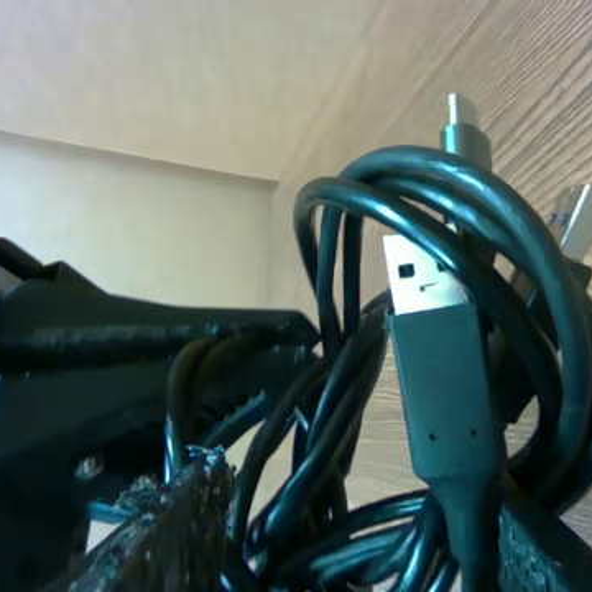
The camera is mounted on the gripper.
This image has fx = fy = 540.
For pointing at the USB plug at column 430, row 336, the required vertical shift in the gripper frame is up.
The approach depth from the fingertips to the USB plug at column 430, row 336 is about 0.6 centimeters.
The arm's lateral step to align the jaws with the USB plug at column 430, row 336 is 1.2 centimeters to the right.
